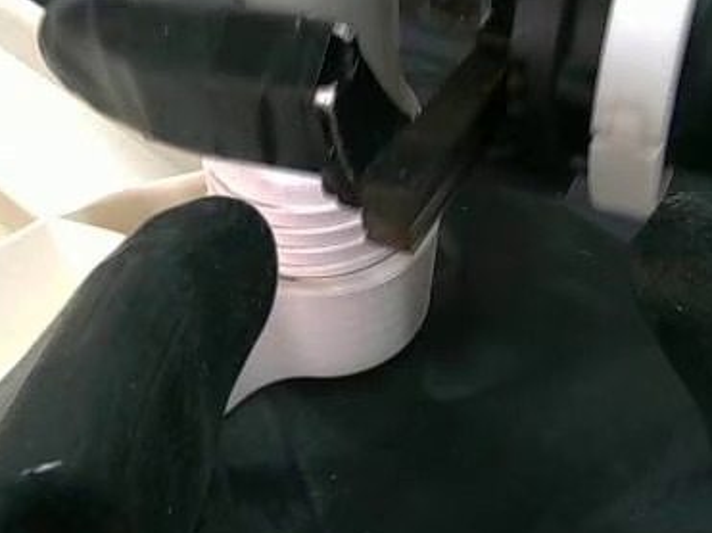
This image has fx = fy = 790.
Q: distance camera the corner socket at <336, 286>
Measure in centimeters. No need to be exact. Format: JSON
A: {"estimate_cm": 17}
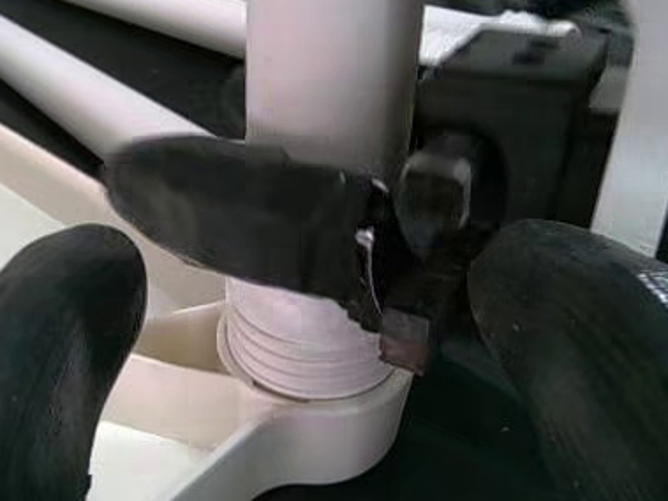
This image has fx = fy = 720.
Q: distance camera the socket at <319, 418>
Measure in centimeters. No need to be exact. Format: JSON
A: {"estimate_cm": 16}
